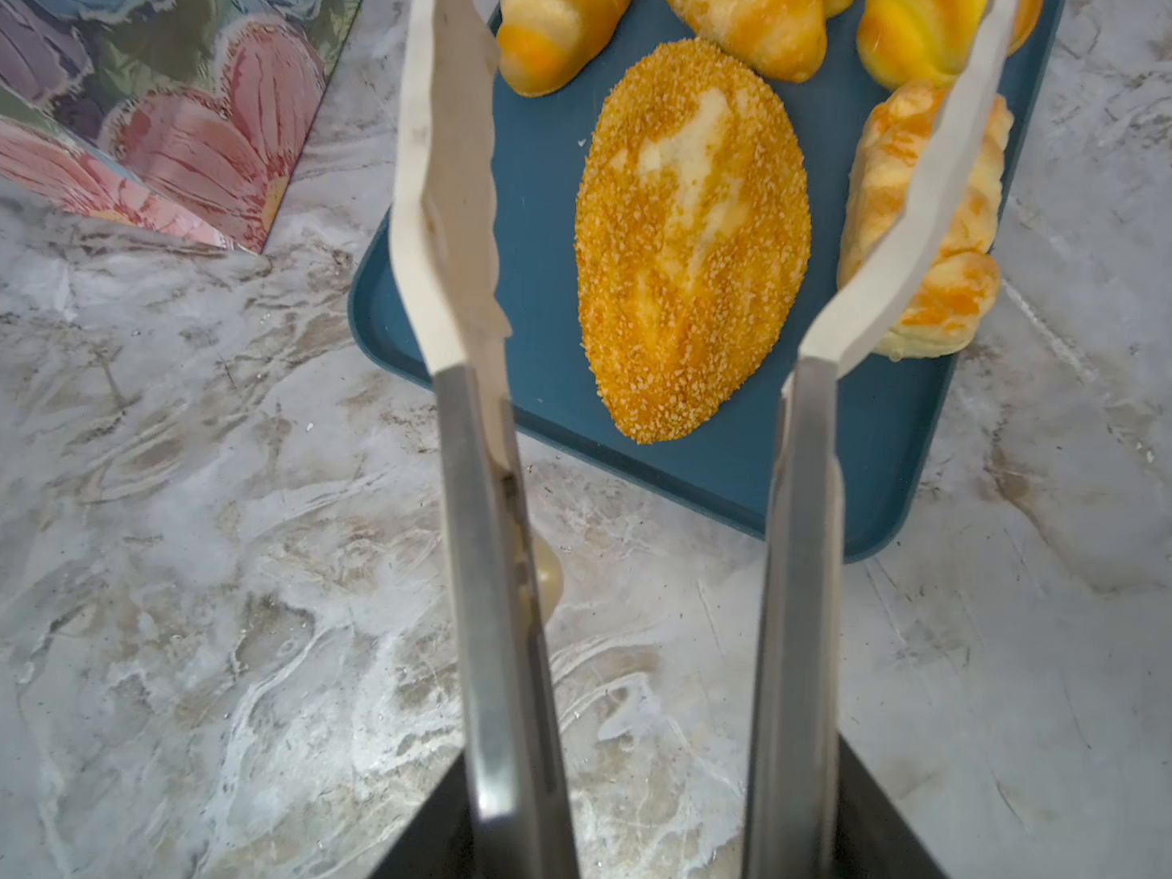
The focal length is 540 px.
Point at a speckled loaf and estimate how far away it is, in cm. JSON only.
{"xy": [689, 237], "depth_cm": 19.9}
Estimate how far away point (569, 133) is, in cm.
27.5
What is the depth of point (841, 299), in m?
0.09
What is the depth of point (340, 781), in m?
0.23
